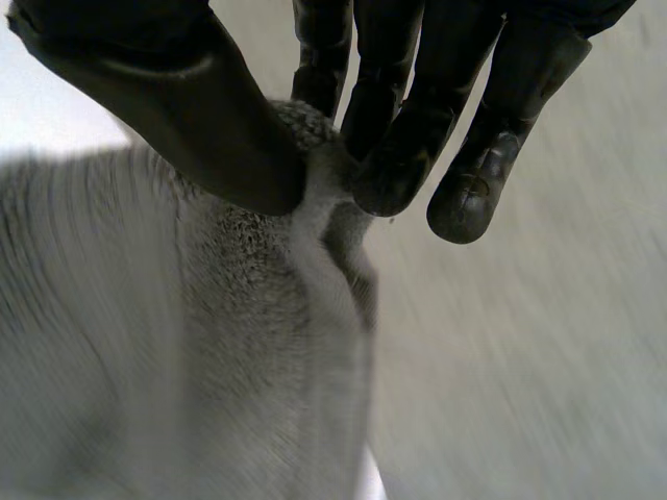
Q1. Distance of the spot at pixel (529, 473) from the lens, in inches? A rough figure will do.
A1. 22 inches

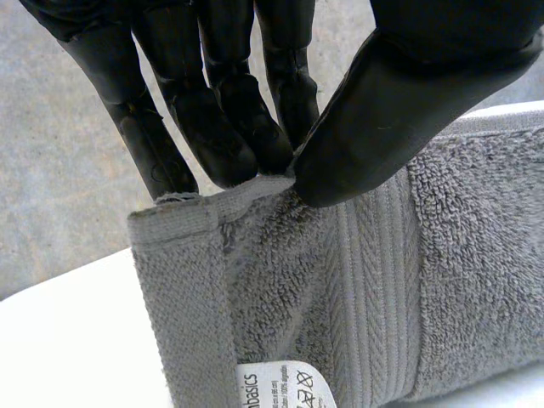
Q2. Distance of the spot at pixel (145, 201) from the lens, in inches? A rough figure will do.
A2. 24 inches

